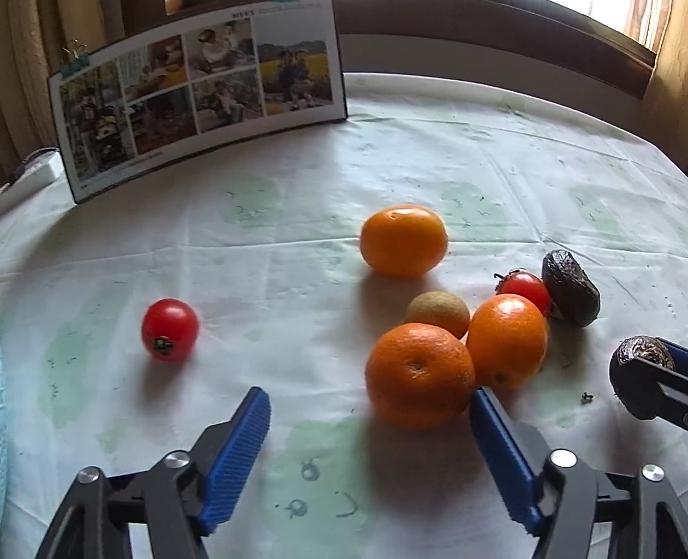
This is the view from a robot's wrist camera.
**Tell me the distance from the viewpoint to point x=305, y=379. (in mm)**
134 millimetres

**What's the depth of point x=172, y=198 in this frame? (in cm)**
23.4 centimetres

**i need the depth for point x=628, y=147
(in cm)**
34.7 centimetres

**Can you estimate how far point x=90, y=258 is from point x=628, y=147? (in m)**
0.665 metres

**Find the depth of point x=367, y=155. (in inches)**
10.3 inches

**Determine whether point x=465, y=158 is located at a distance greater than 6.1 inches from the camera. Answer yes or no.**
yes

